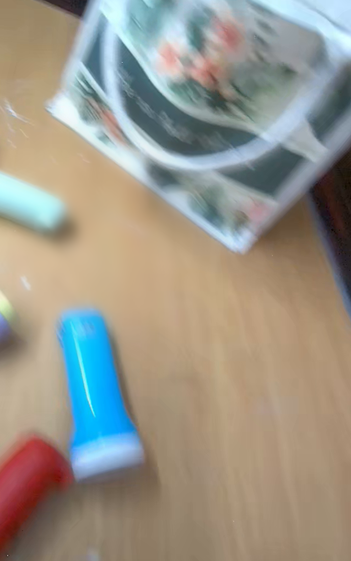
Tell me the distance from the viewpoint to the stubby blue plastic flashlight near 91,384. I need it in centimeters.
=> 27.8 cm
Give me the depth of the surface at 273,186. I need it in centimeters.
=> 39.1 cm
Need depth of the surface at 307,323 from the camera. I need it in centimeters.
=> 47.0 cm
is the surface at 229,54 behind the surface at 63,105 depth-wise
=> No
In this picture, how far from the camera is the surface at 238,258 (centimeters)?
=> 46.9 cm
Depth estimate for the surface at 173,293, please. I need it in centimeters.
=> 39.6 cm
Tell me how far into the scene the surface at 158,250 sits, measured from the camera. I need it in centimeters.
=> 41.4 cm
